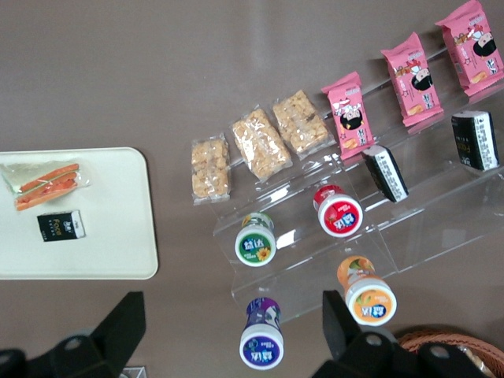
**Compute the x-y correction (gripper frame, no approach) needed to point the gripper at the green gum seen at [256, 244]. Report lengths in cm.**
1.0cm right, 5.2cm down

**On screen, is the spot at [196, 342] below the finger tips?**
yes

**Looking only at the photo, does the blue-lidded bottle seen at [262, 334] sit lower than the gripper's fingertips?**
yes

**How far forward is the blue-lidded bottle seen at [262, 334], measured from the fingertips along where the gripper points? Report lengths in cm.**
19.3cm

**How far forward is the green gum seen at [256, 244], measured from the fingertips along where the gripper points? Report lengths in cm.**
24.5cm

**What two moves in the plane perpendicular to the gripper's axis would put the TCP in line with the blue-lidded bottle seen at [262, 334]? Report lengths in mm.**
17mm right, 148mm down

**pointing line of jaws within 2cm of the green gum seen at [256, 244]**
no

